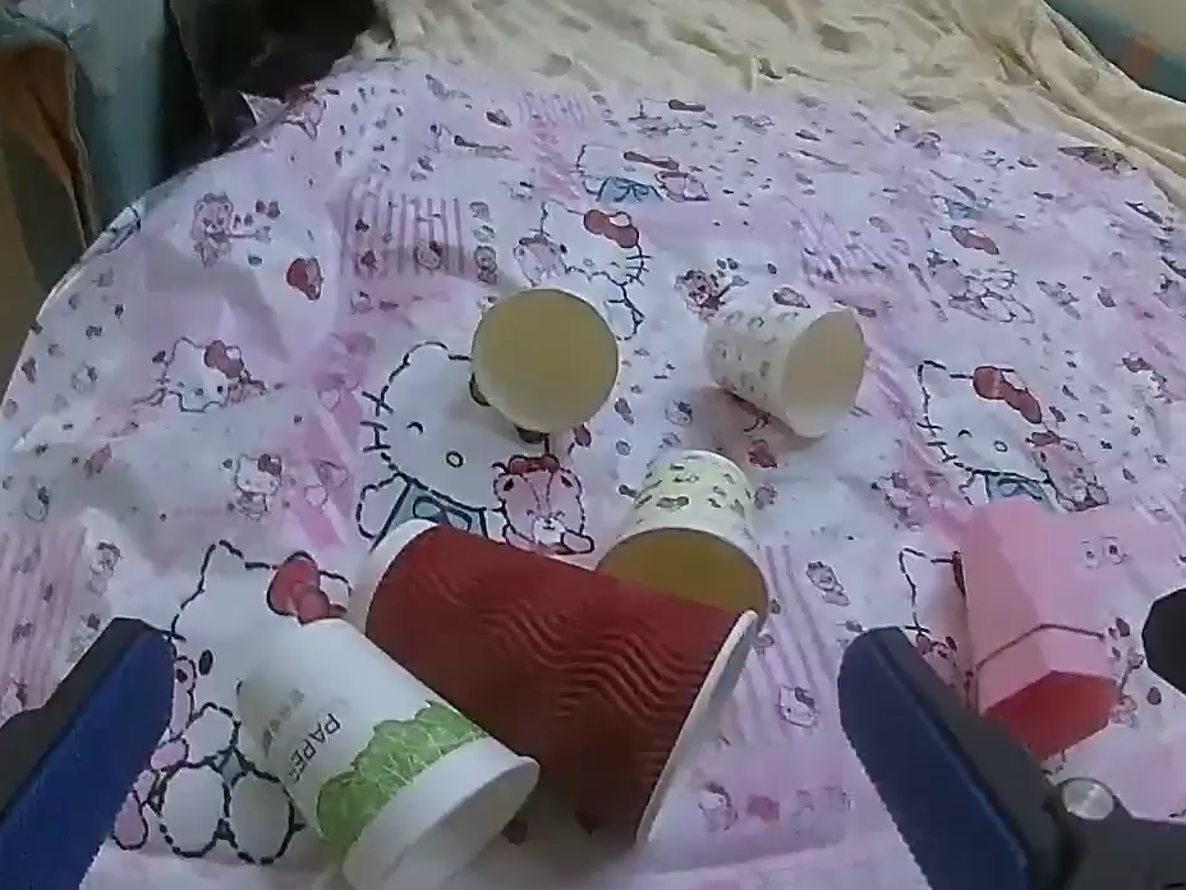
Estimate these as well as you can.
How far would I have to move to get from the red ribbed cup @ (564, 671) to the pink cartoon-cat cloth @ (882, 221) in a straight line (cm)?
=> Close to 52.5 cm.
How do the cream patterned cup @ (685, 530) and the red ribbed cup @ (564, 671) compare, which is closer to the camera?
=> The red ribbed cup is nearer.
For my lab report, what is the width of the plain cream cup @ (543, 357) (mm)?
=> Something like 71 mm.
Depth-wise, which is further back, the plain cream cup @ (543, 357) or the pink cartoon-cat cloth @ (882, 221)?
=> Farther: the pink cartoon-cat cloth
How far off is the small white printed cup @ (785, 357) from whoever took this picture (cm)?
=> About 37.4 cm from the camera.
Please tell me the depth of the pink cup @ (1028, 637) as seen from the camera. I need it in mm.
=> Maybe 261 mm.
